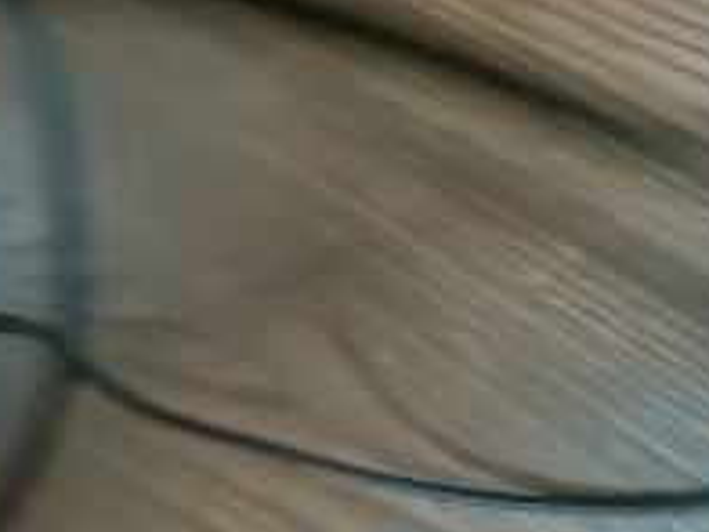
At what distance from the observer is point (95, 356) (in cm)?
39.5

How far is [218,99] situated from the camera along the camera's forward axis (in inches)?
13.60

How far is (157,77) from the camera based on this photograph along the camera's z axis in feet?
1.183

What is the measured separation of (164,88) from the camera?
0.359 metres

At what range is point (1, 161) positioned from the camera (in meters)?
0.413

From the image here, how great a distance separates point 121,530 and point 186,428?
5.5 centimetres

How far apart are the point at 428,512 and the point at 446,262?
0.224 feet

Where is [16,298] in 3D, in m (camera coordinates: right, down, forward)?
(-0.123, 0.012, 0.419)

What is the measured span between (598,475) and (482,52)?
0.106 m

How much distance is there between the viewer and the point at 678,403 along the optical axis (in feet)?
0.883

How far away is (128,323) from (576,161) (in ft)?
0.554

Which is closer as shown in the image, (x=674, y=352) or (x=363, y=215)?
(x=674, y=352)

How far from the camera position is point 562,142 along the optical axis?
28.0 cm

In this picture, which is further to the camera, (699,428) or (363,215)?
(363,215)

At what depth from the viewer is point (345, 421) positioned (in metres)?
0.330

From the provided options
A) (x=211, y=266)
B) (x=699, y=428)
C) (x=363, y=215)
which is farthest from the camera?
(x=211, y=266)

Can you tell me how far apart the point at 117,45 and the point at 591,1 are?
160 millimetres

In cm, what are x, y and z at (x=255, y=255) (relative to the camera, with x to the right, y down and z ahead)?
(-3.0, -0.3, 34.4)

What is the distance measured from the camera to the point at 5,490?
0.438m

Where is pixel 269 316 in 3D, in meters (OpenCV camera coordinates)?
(-0.025, 0.015, 0.343)

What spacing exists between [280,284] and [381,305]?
0.036 meters

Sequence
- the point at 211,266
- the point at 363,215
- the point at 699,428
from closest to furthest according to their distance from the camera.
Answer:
1. the point at 699,428
2. the point at 363,215
3. the point at 211,266
